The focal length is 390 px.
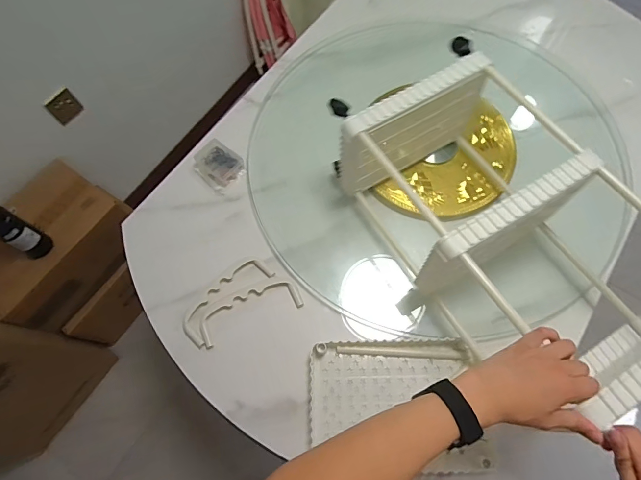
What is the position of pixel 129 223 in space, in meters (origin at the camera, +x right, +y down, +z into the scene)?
(-0.389, -0.033, 0.786)

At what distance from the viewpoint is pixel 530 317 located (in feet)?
2.281

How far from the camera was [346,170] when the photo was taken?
28.09 inches

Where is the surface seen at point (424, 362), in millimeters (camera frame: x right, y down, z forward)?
(181, 213, 669)

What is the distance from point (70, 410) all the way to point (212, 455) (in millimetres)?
513

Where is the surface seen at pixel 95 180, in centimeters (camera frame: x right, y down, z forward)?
(-95.1, -25.4, 163.3)

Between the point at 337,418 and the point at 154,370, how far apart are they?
1.054m

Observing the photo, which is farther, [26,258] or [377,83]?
[26,258]

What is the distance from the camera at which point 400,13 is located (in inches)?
42.44

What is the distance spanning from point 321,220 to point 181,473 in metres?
1.096

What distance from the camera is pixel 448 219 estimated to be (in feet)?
2.479

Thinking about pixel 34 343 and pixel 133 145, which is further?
pixel 133 145

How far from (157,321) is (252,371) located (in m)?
0.201

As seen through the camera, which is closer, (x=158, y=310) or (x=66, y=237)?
(x=158, y=310)

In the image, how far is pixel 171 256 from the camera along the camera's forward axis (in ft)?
2.459

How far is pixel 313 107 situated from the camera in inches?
35.46

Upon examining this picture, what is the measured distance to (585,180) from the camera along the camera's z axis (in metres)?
0.562

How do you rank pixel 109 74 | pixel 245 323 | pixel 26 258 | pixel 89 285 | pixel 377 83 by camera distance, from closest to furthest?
pixel 245 323 < pixel 377 83 < pixel 26 258 < pixel 89 285 < pixel 109 74

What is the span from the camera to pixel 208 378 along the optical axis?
2.219ft

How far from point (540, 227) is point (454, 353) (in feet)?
0.938

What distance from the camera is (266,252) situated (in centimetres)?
74.6

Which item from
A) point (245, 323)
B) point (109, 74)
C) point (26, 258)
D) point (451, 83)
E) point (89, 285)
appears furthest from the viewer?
point (109, 74)

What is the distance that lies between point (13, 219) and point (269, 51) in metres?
1.189
